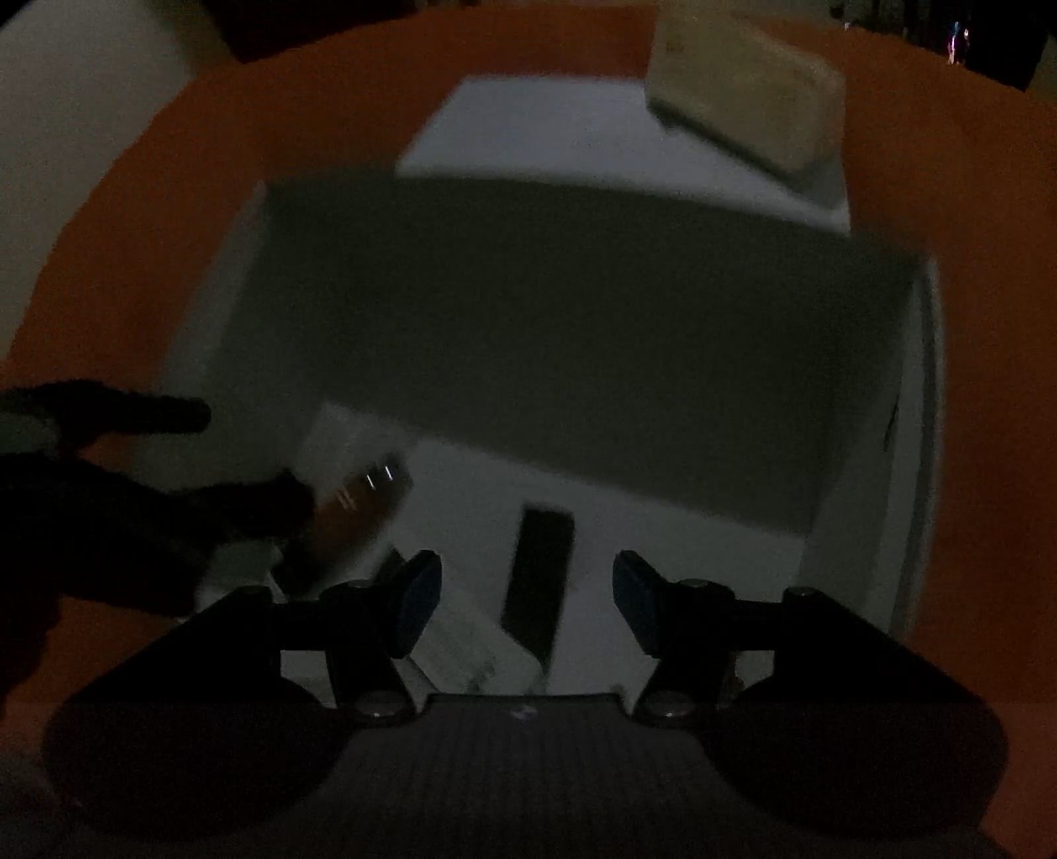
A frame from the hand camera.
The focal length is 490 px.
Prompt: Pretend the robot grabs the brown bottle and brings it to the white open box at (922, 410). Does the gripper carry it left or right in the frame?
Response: Right.

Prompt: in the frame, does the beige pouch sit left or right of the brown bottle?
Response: Right.

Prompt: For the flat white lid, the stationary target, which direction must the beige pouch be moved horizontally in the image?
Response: Left.

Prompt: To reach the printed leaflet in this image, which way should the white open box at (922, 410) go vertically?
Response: Down.

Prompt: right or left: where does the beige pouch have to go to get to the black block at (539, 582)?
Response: Left.

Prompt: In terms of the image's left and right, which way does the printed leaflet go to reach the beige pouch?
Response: Right.

